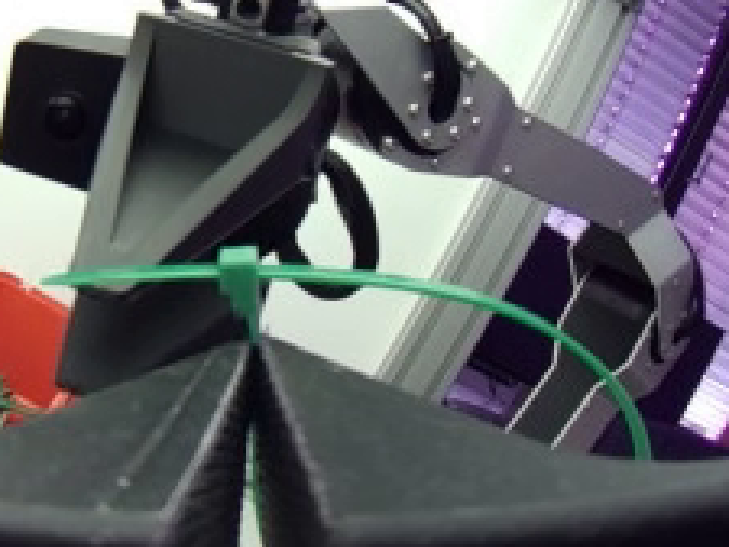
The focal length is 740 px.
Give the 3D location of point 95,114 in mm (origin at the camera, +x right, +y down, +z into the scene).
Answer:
(-80, -47, 206)

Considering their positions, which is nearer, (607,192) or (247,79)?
(247,79)

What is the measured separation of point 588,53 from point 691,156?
6.288 ft

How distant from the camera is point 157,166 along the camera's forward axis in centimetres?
15.4

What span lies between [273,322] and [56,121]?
2.151 ft

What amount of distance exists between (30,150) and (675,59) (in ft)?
8.888

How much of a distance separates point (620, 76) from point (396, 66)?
2484 mm

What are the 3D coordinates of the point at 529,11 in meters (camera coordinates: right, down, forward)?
(0.201, -0.298, 0.808)

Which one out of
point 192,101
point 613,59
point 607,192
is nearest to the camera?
point 192,101

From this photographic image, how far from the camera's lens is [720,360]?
106.99 inches

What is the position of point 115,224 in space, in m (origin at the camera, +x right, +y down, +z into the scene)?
(-0.046, -0.008, 0.132)

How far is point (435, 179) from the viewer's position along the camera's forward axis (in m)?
0.834

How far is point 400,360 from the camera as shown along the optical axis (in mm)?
832

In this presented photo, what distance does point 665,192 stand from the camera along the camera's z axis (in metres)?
2.482

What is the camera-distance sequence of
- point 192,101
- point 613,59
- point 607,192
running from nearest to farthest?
point 192,101 → point 607,192 → point 613,59

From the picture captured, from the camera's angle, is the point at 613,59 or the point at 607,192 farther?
the point at 613,59

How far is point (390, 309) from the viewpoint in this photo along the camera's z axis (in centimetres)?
85.7

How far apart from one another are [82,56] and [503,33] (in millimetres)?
693

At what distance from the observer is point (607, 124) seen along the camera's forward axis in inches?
98.92

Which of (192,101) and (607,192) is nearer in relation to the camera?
(192,101)

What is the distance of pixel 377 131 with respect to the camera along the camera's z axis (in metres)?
0.287

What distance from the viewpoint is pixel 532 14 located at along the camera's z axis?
809 millimetres

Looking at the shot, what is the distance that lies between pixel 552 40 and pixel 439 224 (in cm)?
25.1
